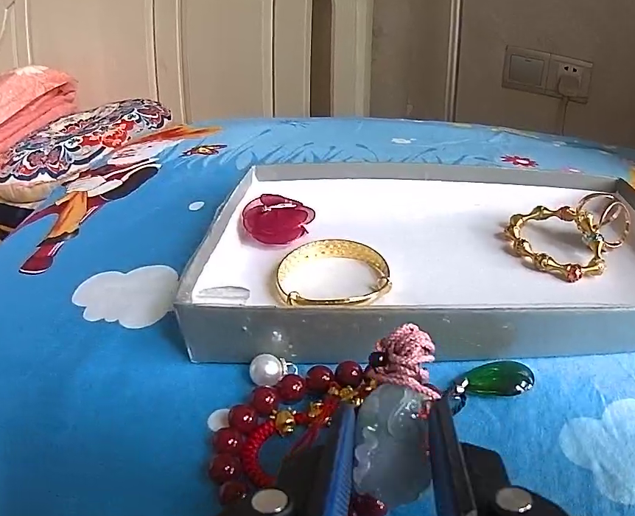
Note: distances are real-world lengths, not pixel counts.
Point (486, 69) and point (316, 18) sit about 0.354 m from each other.
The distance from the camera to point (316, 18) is 0.834 m.
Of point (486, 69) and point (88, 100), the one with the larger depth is point (88, 100).
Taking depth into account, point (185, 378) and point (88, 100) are 1.194 m apart.
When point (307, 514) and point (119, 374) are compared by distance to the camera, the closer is point (307, 514).
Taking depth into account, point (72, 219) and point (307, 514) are 0.364 m apart.
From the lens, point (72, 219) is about 0.357 m away.
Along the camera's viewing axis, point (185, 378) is 0.191 m out.
